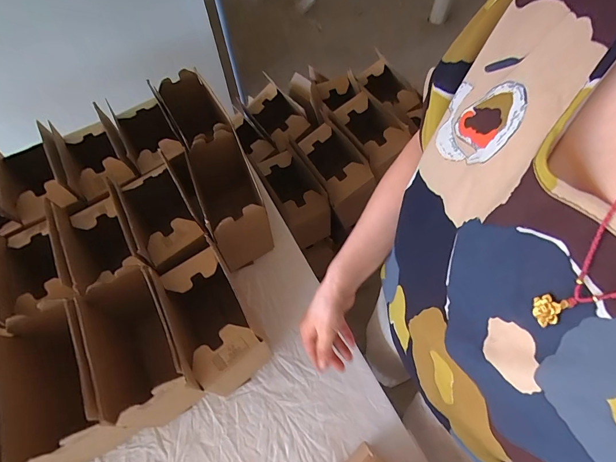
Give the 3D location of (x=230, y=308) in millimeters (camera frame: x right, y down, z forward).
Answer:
(-133, 132, 579)

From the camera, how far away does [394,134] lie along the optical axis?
2.770 feet

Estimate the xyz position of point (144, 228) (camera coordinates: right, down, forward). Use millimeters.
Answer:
(-341, -4, 706)

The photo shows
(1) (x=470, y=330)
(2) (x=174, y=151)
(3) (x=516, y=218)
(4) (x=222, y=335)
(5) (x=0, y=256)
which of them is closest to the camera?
(3) (x=516, y=218)

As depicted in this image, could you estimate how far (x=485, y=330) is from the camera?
0.254 meters

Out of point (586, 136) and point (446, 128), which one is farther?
point (446, 128)

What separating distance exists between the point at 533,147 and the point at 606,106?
0.036 m

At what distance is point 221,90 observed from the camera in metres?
0.927

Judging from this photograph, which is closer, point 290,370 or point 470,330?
point 470,330

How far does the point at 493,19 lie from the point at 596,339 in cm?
21.6

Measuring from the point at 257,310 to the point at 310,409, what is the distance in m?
0.199

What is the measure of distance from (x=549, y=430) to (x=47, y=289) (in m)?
0.665

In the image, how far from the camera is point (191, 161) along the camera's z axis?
26.43 inches

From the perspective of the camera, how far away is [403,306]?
1.284 ft

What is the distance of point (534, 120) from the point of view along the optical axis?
19.8cm

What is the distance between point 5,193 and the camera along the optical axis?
0.605 m

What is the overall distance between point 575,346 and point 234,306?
487 mm

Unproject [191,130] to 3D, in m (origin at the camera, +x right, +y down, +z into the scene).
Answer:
(-0.302, -0.261, 0.879)

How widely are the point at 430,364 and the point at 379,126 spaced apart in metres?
0.742

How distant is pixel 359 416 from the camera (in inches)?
22.28

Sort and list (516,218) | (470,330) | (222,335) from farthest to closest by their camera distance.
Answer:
(222,335) → (470,330) → (516,218)

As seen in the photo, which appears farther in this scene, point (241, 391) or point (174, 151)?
point (174, 151)

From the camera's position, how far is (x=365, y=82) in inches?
43.36
